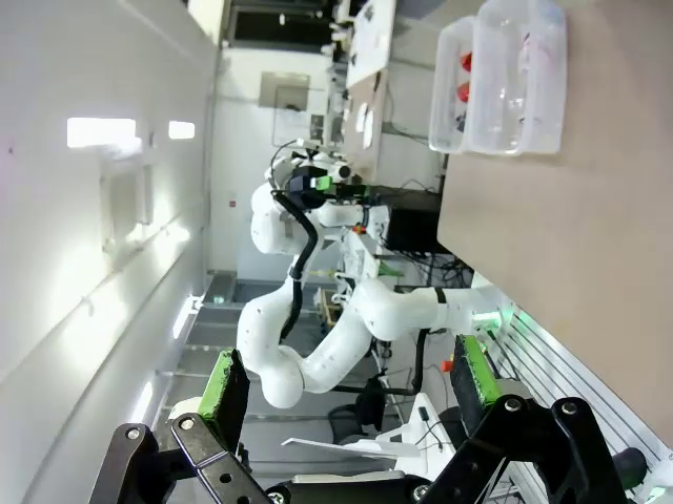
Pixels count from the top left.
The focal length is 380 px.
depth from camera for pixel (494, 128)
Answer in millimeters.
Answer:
779
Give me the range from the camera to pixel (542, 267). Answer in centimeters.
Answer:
64.5
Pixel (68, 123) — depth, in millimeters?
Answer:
2158
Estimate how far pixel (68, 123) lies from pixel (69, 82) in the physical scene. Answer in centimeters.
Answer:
31.4
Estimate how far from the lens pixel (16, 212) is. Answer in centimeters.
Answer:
171.8
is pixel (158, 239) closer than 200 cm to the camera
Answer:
No.
